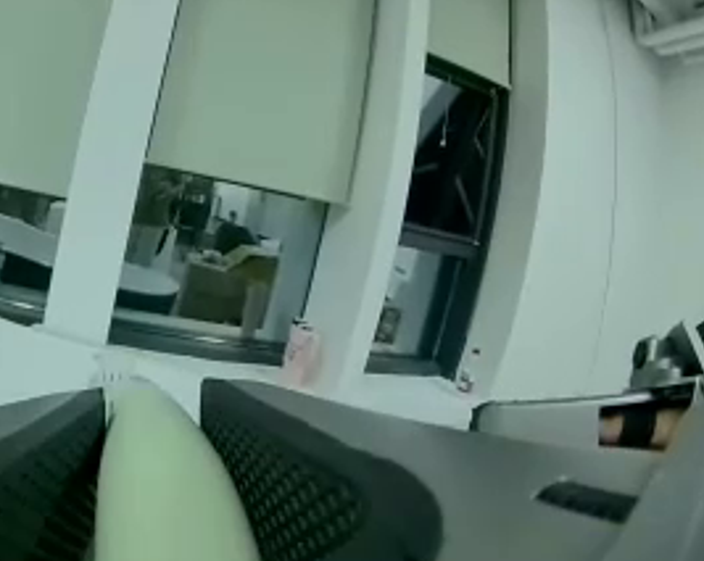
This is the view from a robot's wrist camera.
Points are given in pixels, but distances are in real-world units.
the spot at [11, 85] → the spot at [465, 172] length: 6.6 feet
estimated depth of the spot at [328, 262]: 5.3 feet
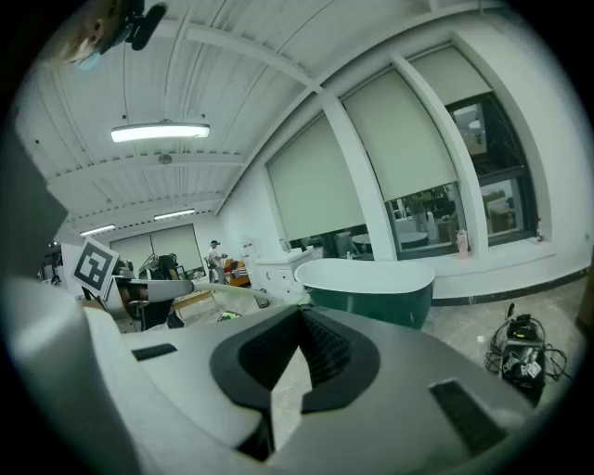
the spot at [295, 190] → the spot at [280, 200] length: 1.4 feet
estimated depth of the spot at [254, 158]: 8.4 feet
